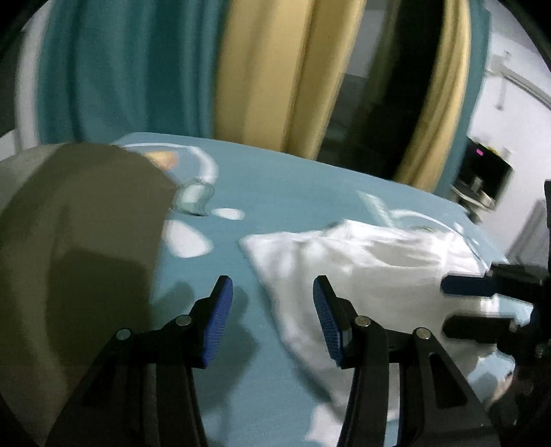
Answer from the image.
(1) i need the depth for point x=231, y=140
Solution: 53.3 cm.
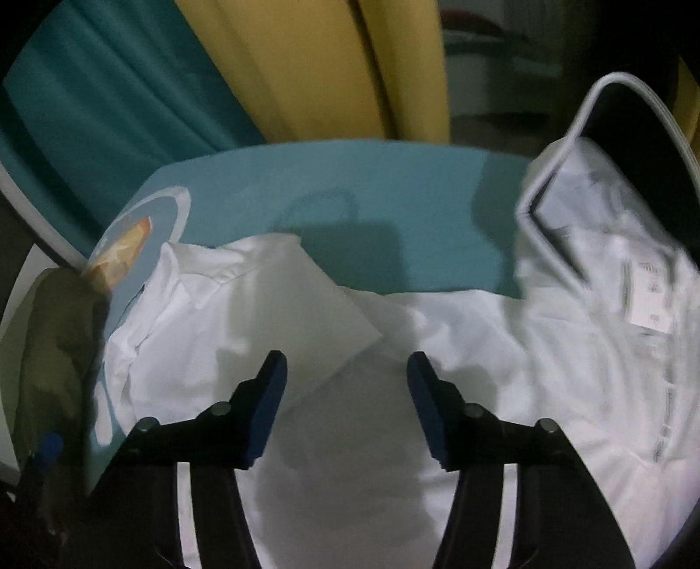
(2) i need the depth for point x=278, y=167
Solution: 26.0 cm.
